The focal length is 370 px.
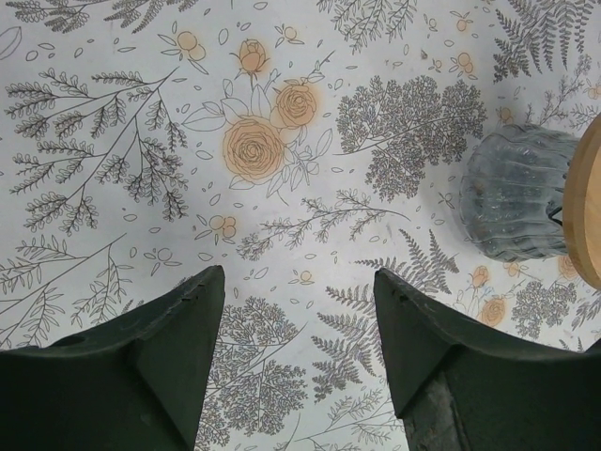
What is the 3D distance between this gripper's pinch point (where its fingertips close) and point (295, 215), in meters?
0.103

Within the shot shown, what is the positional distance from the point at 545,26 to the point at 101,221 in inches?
14.44

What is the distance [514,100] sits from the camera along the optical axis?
29.9 cm

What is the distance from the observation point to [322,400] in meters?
0.276

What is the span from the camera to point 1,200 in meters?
0.190

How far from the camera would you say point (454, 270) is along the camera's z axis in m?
0.303

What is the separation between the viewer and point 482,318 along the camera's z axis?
0.321 m

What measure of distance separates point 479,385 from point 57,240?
0.218 meters

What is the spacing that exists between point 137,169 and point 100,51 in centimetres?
6.5

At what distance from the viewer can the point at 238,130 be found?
0.227 m

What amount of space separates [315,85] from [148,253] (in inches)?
5.90

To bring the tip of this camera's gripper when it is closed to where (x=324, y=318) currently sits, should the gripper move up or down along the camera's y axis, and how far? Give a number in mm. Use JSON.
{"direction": "down", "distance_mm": 46}

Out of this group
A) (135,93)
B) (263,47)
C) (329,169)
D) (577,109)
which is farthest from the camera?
(577,109)

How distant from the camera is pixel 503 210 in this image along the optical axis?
0.259 m

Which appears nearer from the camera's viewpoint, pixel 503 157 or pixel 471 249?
pixel 503 157

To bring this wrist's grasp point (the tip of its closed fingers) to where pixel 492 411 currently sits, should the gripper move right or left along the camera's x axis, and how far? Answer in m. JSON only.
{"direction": "right", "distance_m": 0.033}

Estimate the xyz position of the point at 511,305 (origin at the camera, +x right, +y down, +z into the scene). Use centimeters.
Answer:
(19.1, 7.0, 33.1)

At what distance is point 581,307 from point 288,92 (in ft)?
1.187

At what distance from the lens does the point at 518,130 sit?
10.55 inches

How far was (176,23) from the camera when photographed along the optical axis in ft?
0.678

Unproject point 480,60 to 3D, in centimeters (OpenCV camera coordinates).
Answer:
(13.9, -13.1, 28.2)

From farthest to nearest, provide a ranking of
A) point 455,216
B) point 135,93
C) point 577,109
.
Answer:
point 577,109 > point 455,216 > point 135,93

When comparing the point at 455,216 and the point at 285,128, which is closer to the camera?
the point at 285,128

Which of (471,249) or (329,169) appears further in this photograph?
(471,249)

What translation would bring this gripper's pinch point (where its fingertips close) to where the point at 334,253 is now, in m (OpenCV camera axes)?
(0.025, -0.002, 0.113)

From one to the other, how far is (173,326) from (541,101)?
349mm

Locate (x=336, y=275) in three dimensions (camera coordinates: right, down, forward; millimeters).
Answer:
(25, 34, 265)
